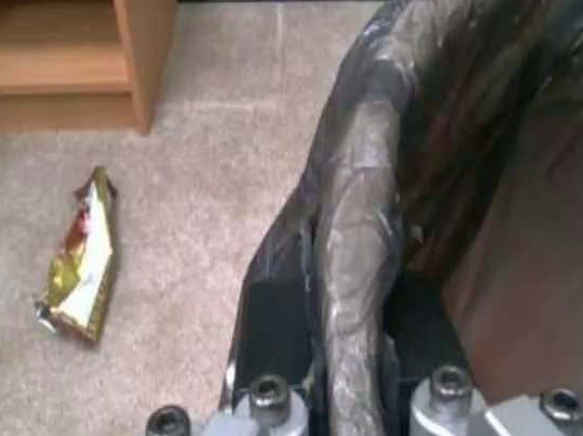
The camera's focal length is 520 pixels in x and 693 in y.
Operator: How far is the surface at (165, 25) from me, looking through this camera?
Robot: Estimated at 90.2 cm.
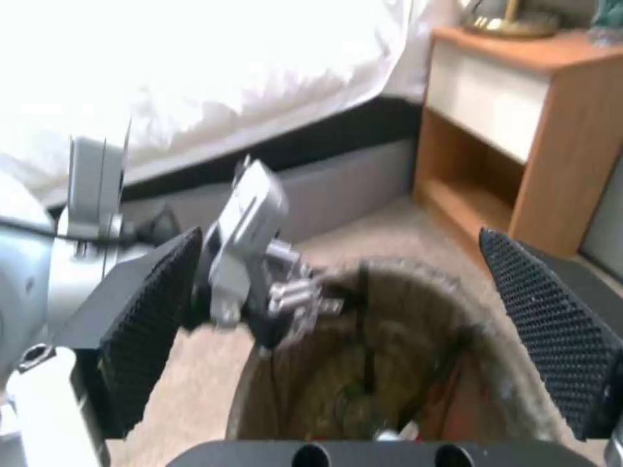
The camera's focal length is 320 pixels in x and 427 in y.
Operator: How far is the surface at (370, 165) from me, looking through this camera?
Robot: Estimated at 99.7 cm.
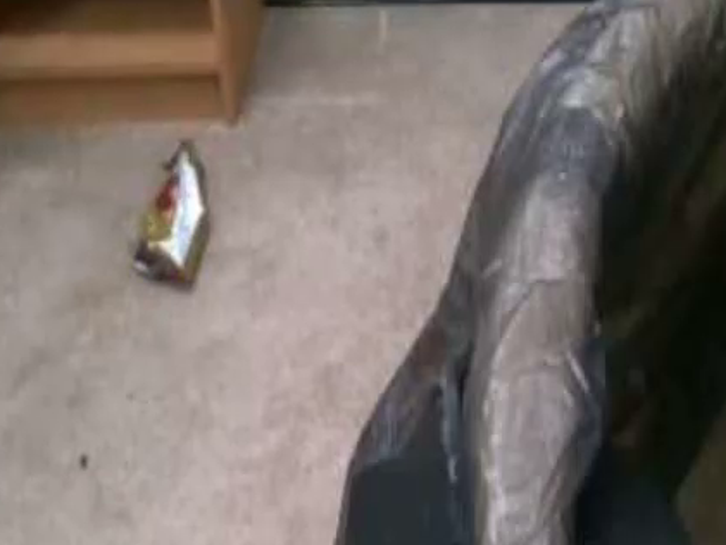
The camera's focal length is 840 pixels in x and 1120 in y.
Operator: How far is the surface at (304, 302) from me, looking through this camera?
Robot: Estimated at 94.8 cm.
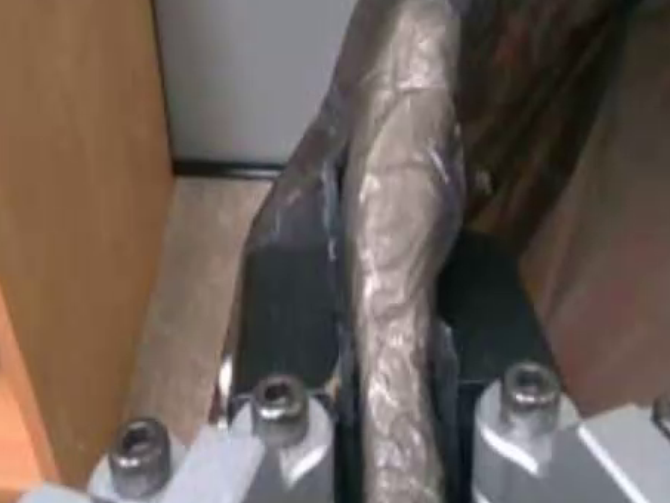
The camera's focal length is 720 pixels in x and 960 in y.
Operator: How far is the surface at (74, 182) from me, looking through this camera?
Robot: Estimated at 45.6 cm.
